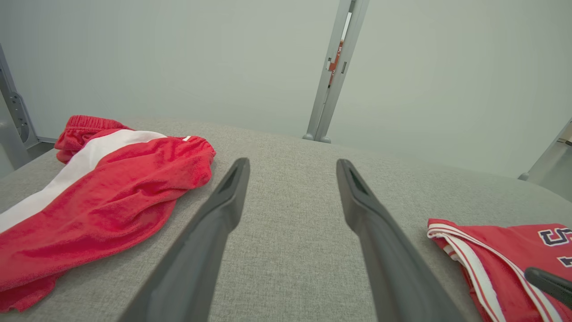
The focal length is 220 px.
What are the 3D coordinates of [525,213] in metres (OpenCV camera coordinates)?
(0.414, 0.103, 0.355)

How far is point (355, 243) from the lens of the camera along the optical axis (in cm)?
23.5

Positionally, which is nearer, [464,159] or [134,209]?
[134,209]

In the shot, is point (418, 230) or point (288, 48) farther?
point (288, 48)

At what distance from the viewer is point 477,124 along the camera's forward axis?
77.0 centimetres

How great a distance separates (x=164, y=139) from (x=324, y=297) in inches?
9.68

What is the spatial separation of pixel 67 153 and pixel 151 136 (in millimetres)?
94

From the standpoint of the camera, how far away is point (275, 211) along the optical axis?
0.252m

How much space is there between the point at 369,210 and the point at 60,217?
26.2 cm

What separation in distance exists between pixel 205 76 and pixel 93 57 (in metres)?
0.334

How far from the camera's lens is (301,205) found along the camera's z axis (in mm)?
267

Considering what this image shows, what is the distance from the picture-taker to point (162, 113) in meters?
0.729

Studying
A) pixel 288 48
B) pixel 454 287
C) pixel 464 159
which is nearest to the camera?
pixel 454 287

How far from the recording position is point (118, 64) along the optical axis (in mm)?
645

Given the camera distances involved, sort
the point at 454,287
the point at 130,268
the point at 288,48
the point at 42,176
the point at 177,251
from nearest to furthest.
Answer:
1. the point at 177,251
2. the point at 130,268
3. the point at 454,287
4. the point at 42,176
5. the point at 288,48

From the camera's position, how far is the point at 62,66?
63.6 cm

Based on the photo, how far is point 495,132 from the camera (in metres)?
0.790

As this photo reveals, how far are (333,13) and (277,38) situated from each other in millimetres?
167

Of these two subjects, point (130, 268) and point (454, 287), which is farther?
point (454, 287)

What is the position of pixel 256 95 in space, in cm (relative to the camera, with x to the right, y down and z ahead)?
(-9.3, -19.1, 70.7)

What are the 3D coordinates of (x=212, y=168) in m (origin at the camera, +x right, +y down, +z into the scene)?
(-0.099, 0.019, 0.298)

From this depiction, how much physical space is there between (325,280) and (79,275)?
7.98 inches

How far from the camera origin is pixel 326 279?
0.644ft
